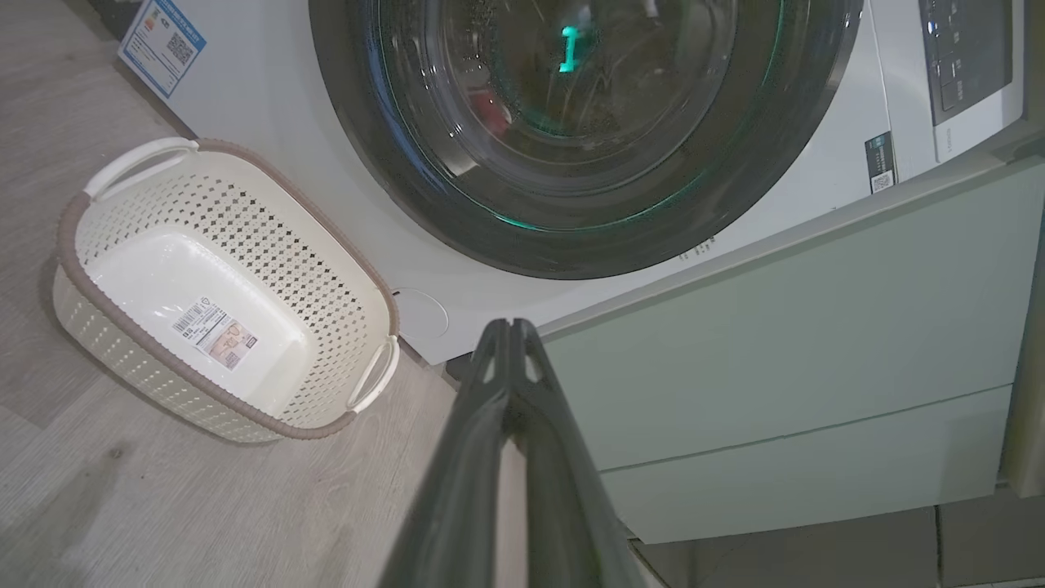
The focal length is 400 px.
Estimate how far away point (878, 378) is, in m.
0.60
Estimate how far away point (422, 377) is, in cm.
72.6
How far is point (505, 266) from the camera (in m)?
0.49
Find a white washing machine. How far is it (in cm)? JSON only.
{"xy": [549, 148], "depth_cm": 46.0}
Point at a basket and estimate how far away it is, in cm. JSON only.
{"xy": [223, 299], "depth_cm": 48.1}
